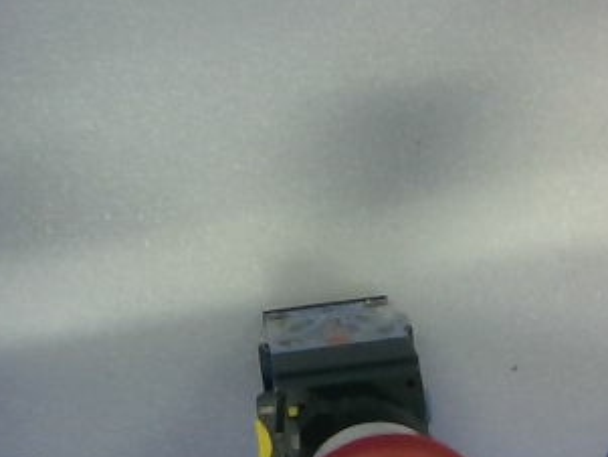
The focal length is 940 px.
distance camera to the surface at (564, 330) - 0.25 meters
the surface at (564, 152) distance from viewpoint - 0.24 meters
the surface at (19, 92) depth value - 0.22 meters
